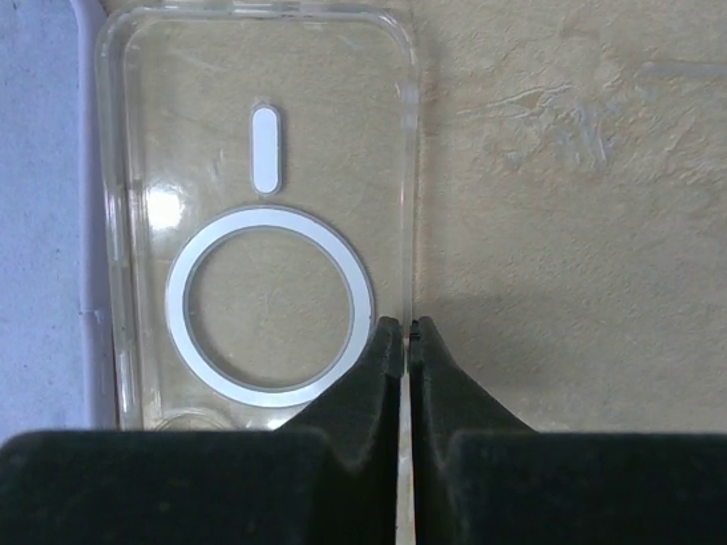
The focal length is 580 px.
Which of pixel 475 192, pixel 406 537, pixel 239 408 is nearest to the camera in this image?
pixel 406 537

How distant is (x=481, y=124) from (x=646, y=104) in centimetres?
4.0

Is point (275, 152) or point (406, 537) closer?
point (406, 537)

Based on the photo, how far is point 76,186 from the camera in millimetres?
154

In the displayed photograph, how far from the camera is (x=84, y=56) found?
145mm

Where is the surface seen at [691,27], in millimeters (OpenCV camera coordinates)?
(78, -58, 129)

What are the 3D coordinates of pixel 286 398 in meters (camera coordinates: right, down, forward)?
(-0.021, 0.035, 0.161)

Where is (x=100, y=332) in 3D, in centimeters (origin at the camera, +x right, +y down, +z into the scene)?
(-7.1, 1.6, 16.2)

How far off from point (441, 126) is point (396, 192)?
0.78 inches

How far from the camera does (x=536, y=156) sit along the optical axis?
0.141 metres

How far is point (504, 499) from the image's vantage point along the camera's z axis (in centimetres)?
3.2

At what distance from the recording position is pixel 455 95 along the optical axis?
0.461 feet

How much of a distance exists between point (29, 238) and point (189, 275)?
1.68 inches

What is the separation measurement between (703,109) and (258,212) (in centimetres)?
11.4

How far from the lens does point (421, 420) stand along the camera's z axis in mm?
81

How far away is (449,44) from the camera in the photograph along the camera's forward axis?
0.138 metres

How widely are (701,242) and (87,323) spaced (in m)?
0.162

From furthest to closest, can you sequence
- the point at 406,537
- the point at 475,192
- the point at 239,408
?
the point at 239,408 → the point at 475,192 → the point at 406,537

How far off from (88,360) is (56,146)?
0.186 feet

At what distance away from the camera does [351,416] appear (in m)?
0.083

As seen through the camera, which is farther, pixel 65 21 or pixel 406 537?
pixel 65 21

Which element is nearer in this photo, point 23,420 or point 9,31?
point 9,31

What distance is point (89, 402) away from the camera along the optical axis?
0.166m
